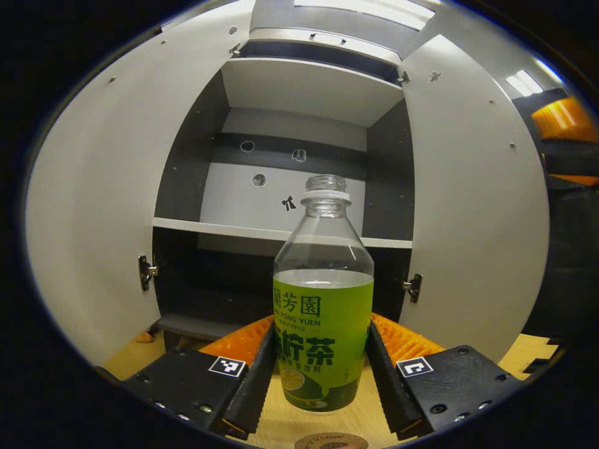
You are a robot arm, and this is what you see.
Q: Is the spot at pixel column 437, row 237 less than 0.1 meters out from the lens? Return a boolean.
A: false
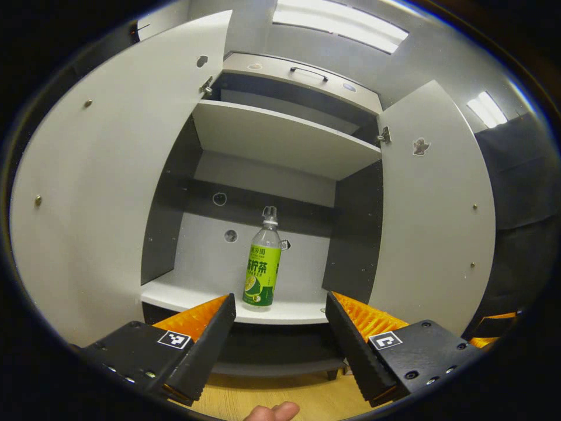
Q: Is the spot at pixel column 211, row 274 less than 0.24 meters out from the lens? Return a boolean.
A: false
